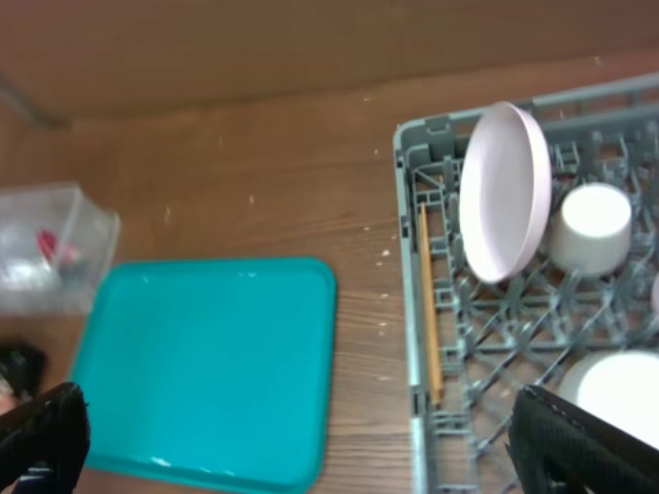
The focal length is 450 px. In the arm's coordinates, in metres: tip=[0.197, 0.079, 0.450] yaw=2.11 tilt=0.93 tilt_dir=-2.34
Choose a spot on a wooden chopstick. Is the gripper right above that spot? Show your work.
Wooden chopstick: at (434, 365)
Where the gripper would land: (430, 452)
Gap right in the image ≈ 0.012 m
Gap up in the image ≈ 0.088 m
Image right, in the arm's axes = (cos(yaw), sin(yaw)) = (cos(2.11), sin(2.11)) = (-0.513, 0.858)
Image up, in the arm's axes = (-sin(yaw), cos(yaw)) = (-0.858, -0.513)
Move = gap right · image right + gap up · image up = 0.012 · (-0.513, 0.858) + 0.088 · (-0.858, -0.513) = (-0.082, -0.035) m
Target = tip + move = (0.197, 0.079) + (-0.082, -0.035) = (0.115, 0.044) m
Length of the move = √((-0.082)² + (-0.035)²) = 0.089 m
Lined up (within 0.02 m)? 0.089 ≥ 0.02, so no
